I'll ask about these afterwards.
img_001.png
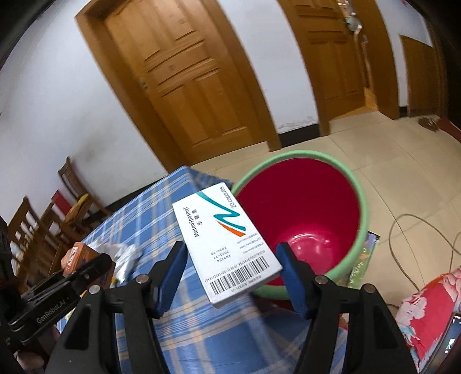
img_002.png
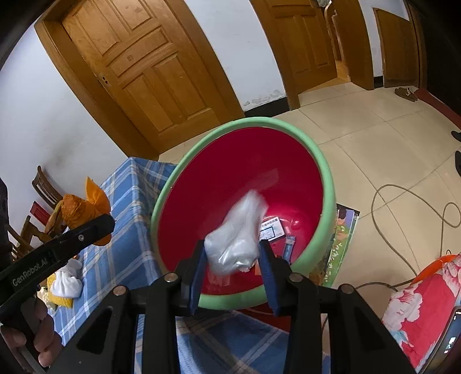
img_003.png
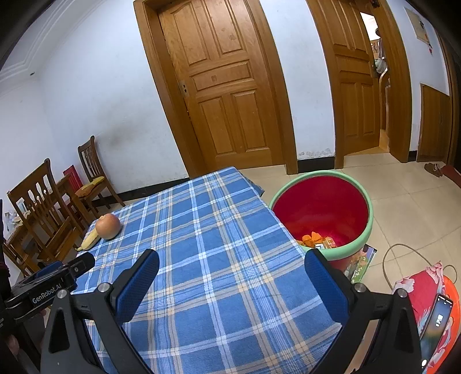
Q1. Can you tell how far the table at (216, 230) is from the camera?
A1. 338 millimetres

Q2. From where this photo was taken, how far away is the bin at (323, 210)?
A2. 469 millimetres

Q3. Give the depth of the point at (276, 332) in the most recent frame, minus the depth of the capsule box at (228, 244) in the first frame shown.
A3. 52 millimetres

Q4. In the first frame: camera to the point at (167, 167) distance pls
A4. 1455 millimetres

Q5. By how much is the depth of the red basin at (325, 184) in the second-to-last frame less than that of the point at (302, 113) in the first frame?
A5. 978 millimetres

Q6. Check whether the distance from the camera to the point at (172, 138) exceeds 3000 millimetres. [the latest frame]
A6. No

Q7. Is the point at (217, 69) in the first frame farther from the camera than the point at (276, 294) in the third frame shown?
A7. Yes

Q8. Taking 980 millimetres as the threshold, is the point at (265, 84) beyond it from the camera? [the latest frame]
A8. Yes

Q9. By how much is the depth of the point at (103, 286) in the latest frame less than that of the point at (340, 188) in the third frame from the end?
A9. 197 millimetres

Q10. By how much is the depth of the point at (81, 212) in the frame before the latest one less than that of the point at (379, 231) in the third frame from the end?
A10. 468 millimetres

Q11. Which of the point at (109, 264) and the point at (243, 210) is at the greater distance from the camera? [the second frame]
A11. The point at (109, 264)

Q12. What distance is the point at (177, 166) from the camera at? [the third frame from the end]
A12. 1518 millimetres

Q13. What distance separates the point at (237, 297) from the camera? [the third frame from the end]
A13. 91 millimetres

